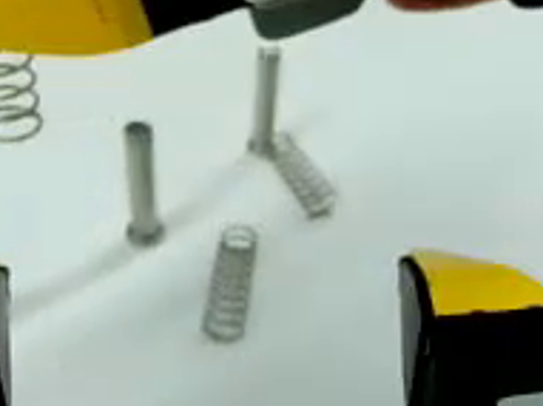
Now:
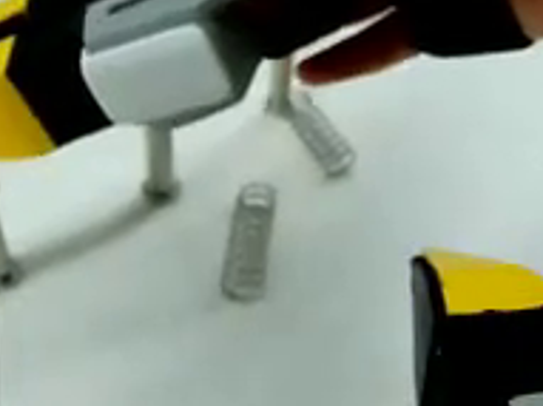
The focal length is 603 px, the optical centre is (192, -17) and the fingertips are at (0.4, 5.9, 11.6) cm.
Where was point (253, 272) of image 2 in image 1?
[235, 313]
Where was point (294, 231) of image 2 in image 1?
[276, 272]
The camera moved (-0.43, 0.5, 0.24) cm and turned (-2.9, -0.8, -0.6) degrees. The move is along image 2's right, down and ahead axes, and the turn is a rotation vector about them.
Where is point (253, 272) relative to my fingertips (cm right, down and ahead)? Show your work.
Match in image 1: (235, 313)
Lens distortion: too large to triangulate
Estimated depth ≈ 19.8 cm
Right of the camera ≈ 2.2 cm
Down from the camera ≈ 10.4 cm
From the fingertips = (right, down, depth) - fingertips = (2.2, 10.4, 19.8) - (0.4, 5.9, 11.6) = (1.8, 4.5, 8.2) cm
Between the fingers? no
